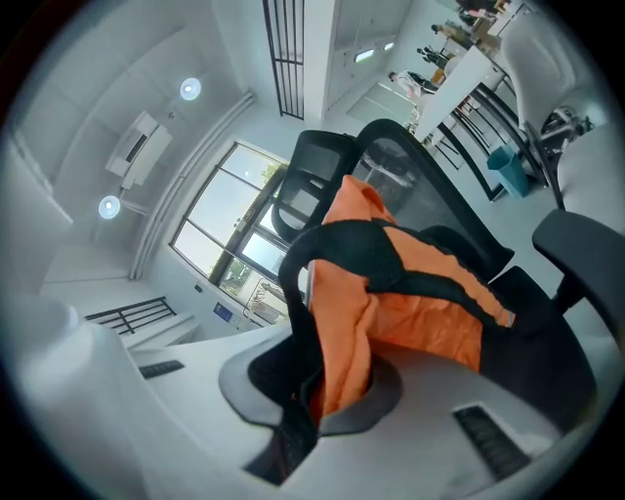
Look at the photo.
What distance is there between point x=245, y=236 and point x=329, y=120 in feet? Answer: 12.7
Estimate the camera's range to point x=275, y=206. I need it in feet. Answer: 1.6
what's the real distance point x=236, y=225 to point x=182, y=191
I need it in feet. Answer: 6.5
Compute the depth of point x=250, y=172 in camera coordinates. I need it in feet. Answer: 11.7
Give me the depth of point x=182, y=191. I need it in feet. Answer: 10.1
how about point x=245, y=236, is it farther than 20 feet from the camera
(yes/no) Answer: no
